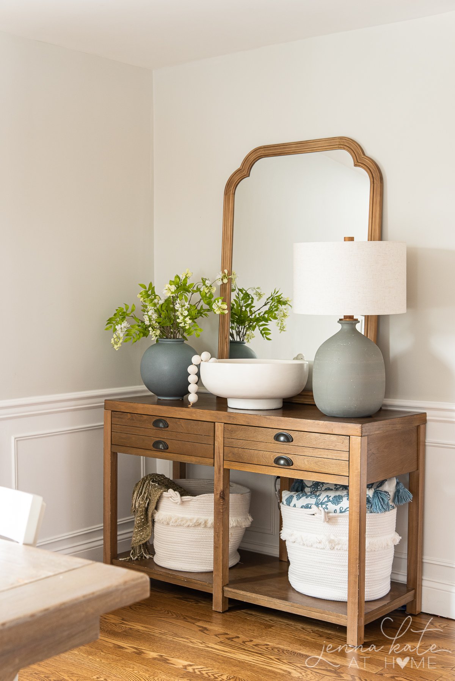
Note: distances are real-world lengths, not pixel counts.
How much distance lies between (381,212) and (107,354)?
5.03 ft

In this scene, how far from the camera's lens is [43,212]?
3.27 m

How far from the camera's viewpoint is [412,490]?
2.95 m

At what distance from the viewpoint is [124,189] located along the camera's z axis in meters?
3.69

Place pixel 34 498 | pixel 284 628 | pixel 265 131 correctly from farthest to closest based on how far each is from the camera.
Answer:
1. pixel 265 131
2. pixel 284 628
3. pixel 34 498

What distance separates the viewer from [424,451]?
2961mm

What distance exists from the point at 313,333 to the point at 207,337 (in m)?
0.69

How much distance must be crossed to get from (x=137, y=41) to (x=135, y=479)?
221 cm

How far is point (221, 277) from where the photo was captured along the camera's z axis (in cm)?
346

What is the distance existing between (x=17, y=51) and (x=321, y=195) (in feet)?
4.92

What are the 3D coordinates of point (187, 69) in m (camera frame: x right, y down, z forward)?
(-0.21, -1.42, 3.69)

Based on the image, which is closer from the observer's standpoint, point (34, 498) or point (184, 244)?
point (34, 498)

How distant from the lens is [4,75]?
3.09 metres

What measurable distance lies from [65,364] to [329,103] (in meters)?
1.73

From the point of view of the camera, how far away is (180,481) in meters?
3.49

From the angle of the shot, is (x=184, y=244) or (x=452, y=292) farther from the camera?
(x=184, y=244)

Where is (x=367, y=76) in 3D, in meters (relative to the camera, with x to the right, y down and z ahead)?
(0.61, -1.16, 3.09)

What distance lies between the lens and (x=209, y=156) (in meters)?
3.62

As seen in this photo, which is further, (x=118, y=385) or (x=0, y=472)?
(x=118, y=385)

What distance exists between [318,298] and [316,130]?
3.17ft

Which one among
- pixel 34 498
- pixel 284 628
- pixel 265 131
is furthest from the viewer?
pixel 265 131

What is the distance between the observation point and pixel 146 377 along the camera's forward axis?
11.0 ft

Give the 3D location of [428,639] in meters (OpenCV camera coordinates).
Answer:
(0.77, 1.15, 2.71)
